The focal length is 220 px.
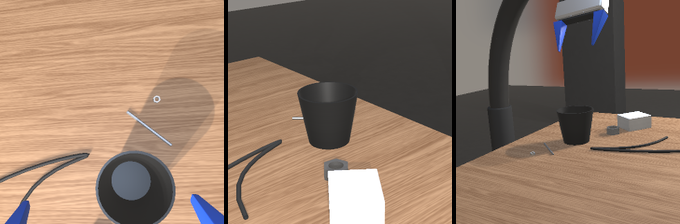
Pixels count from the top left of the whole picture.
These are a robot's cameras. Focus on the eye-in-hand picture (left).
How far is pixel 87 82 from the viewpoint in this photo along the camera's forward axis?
0.363 m

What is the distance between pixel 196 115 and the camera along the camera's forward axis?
1.149ft

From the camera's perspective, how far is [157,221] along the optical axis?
0.249 meters

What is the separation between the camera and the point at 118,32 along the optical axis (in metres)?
0.375

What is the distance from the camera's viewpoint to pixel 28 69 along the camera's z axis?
0.369 m
